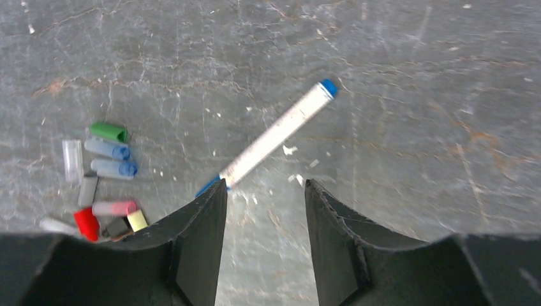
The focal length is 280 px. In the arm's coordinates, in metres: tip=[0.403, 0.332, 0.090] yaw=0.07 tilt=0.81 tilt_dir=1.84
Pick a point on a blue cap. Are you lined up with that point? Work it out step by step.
Blue cap: at (327, 83)
Where the gripper would land if it went straight down: (286, 166)
Gap right in the picture: about 0.031 m
Gap up in the picture: about 0.065 m
Picture right, in the arm's axes = (cos(yaw), sin(yaw)) = (cos(0.07), sin(0.07)) = (0.998, 0.070)
Picture up, in the arm's axes = (-sin(yaw), cos(yaw)) = (-0.070, 0.998)
Move = gap right * picture right + gap up * picture up = 0.031 * (0.998, 0.070) + 0.065 * (-0.070, 0.998) = (0.026, 0.067) m
Target = tip + move = (0.403, 0.332) + (0.026, 0.067) = (0.429, 0.399) m
Distance to move = sqrt(0.026^2 + 0.067^2) = 0.072 m
Lined up (within 0.02 m)? 0.072 >= 0.02, so no
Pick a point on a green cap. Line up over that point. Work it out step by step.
Green cap: at (111, 132)
Where the gripper would land if it went straight down: (286, 166)
Gap right in the picture: about -0.154 m
Gap up in the picture: about 0.027 m
Picture right, in the arm's axes = (cos(yaw), sin(yaw)) = (cos(0.07), sin(0.07)) = (0.998, 0.070)
Picture up, in the arm's axes = (-sin(yaw), cos(yaw)) = (-0.070, 0.998)
Move = gap right * picture right + gap up * picture up = -0.154 * (0.998, 0.070) + 0.027 * (-0.070, 0.998) = (-0.156, 0.016) m
Target = tip + move = (0.403, 0.332) + (-0.156, 0.016) = (0.247, 0.348) m
Distance to move = sqrt((-0.156)^2 + 0.016^2) = 0.157 m
Lined up to begin with (within 0.02 m)? 0.157 >= 0.02, so no
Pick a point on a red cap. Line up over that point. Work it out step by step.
Red cap: at (85, 219)
Where the gripper would land if it went straight down: (286, 166)
Gap right in the picture: about -0.192 m
Gap up in the picture: about -0.057 m
Picture right, in the arm's axes = (cos(yaw), sin(yaw)) = (cos(0.07), sin(0.07)) = (0.998, 0.070)
Picture up, in the arm's axes = (-sin(yaw), cos(yaw)) = (-0.070, 0.998)
Move = gap right * picture right + gap up * picture up = -0.192 * (0.998, 0.070) + (-0.057) * (-0.070, 0.998) = (-0.188, -0.070) m
Target = tip + move = (0.403, 0.332) + (-0.188, -0.070) = (0.215, 0.262) m
Distance to move = sqrt((-0.188)^2 + (-0.070)^2) = 0.201 m
Lined up to begin with (within 0.02 m)? 0.201 >= 0.02, so no
